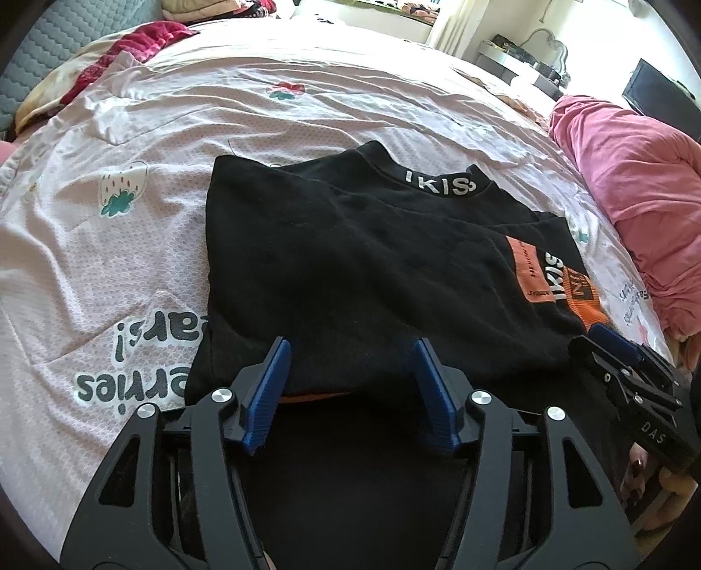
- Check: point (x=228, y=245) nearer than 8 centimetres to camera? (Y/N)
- N
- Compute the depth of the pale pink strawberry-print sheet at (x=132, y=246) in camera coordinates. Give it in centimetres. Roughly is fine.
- approximately 15 centimetres
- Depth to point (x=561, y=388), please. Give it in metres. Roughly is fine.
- approximately 0.15 metres
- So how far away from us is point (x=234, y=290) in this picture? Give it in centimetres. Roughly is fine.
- approximately 13 centimetres
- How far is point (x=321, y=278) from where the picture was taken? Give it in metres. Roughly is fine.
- approximately 0.15 metres
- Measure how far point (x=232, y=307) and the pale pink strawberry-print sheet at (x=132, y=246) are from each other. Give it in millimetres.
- approximately 109 millimetres
